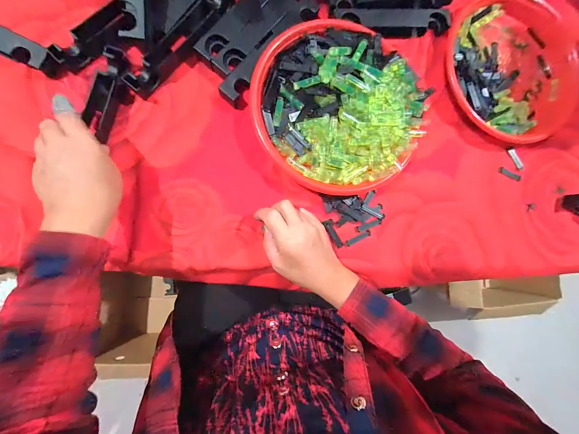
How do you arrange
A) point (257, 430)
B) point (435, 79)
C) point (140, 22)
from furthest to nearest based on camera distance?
1. point (435, 79)
2. point (140, 22)
3. point (257, 430)

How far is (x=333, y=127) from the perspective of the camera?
36.9 cm

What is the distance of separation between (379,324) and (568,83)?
0.53 metres

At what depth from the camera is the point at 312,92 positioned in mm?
364

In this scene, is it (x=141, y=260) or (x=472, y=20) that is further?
(x=472, y=20)

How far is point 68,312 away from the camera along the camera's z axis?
240mm

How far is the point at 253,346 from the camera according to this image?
328 millimetres

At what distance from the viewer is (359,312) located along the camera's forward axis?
1.095ft

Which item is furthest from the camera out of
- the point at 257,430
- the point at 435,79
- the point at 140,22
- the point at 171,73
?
the point at 435,79

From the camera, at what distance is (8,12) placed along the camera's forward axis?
1.117 feet

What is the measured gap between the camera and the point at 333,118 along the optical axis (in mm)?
369

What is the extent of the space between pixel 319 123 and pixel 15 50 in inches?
15.84

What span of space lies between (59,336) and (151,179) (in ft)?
0.66

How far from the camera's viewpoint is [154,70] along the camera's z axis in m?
0.35

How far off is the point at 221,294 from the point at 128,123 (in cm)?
32.6

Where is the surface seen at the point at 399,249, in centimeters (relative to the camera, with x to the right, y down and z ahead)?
(17.6, 5.2, 40.9)

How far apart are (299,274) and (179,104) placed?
0.985ft

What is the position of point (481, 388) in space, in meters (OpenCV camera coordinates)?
(0.205, 0.182, 0.273)

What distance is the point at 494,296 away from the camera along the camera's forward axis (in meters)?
1.02

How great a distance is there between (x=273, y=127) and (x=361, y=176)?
144 millimetres

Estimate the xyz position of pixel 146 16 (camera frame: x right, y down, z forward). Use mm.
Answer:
(-183, -257, 328)

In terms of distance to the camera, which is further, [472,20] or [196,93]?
[472,20]
